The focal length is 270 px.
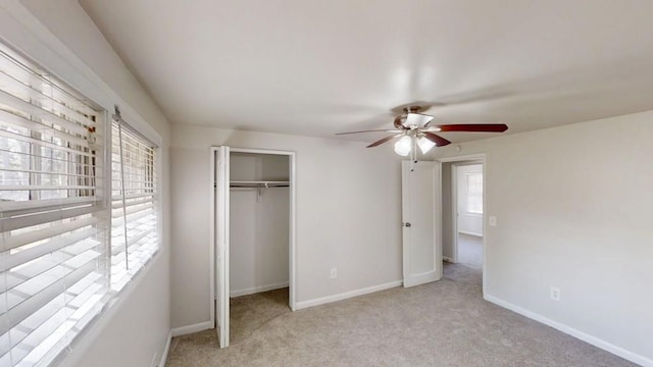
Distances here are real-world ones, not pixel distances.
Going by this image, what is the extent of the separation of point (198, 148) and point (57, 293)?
2.23m

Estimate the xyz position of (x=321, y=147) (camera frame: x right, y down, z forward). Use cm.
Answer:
(-6, -49, 358)

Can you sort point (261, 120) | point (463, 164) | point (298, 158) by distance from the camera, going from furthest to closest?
point (463, 164) > point (298, 158) > point (261, 120)

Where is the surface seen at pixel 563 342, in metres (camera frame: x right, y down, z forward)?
(2.40, 1.60, 2.69)

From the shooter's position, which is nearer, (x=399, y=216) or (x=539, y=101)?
(x=539, y=101)

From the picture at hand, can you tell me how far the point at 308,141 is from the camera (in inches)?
137

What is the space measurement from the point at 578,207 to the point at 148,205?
4.09m

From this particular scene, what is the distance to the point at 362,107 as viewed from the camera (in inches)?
89.4

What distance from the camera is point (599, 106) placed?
2.23 metres

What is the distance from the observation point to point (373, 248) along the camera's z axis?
395 centimetres

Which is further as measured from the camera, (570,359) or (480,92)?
(570,359)

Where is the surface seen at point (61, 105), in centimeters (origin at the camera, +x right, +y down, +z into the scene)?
(-89, -26, 90)

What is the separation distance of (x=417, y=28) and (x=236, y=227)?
3.36 meters

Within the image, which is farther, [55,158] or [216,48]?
[216,48]

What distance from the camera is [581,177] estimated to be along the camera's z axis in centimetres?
277

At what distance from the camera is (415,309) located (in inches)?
132

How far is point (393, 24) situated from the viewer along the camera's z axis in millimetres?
1119

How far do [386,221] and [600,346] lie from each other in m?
2.50

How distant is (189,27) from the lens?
1.13 metres

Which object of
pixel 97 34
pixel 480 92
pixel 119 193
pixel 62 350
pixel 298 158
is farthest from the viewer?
pixel 298 158

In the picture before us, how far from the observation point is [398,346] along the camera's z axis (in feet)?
8.59

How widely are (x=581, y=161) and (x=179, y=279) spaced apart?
14.4 feet

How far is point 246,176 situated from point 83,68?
289 cm
